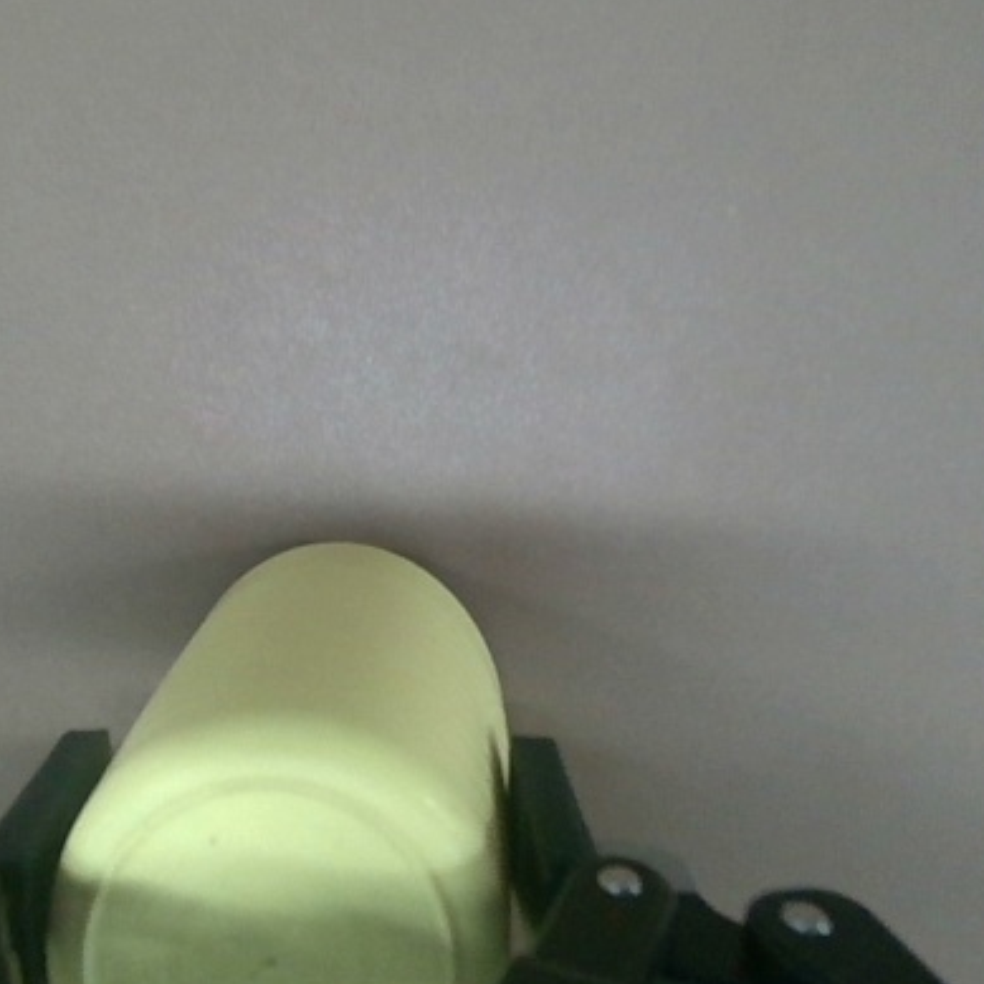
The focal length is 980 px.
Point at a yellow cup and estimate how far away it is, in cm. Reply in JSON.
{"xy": [282, 866], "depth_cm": 11.8}
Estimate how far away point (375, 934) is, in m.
0.118
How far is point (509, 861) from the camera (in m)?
0.135
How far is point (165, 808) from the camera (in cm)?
11.9
